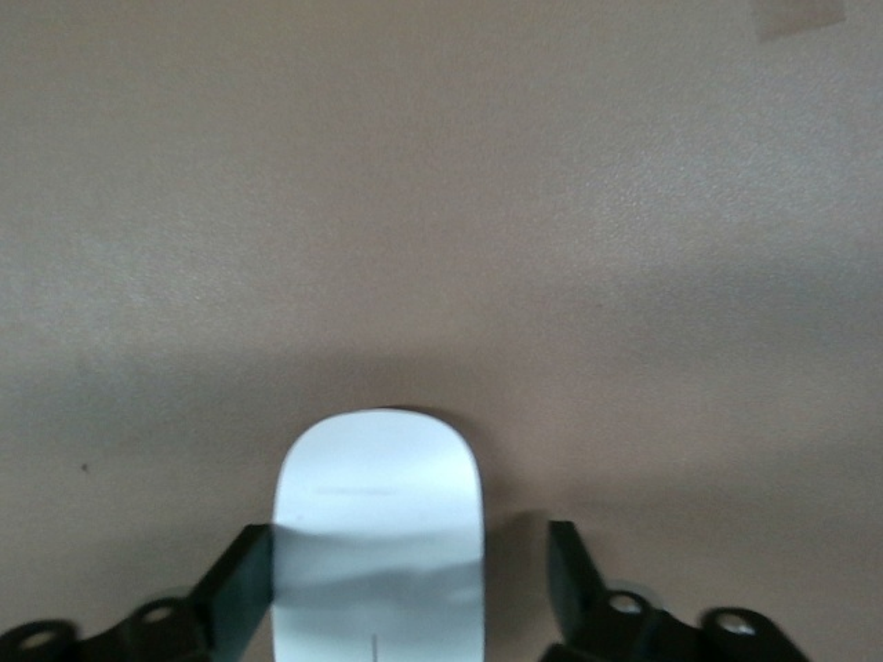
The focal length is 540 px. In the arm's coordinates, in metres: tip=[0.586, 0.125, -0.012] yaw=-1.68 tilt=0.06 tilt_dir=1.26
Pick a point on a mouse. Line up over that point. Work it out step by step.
Mouse: pixel (381, 510)
Going straight down, the gripper lands at: (412, 539)
Gap right in the picture ≈ -0.003 m
Gap up in the picture ≈ 0.020 m
Picture right, in the arm's axes = (cos(yaw), sin(yaw)) = (cos(-1.68), sin(-1.68)) = (-0.109, -0.994)
Picture up, in the arm's axes = (-sin(yaw), cos(yaw)) = (0.994, -0.109)
Move = gap right × picture right + gap up × picture up = -0.003 × (-0.109, -0.994) + 0.020 × (0.994, -0.109) = (0.020, 0.001) m
New position = tip + move = (0.586, 0.125) + (0.020, 0.001) = (0.606, 0.126) m
Length of the move = √(0.020² + 0.001²) = 0.02002 m
Lined up before the move (within 0.02 m)? 0.02002 ≥ 0.02, so no
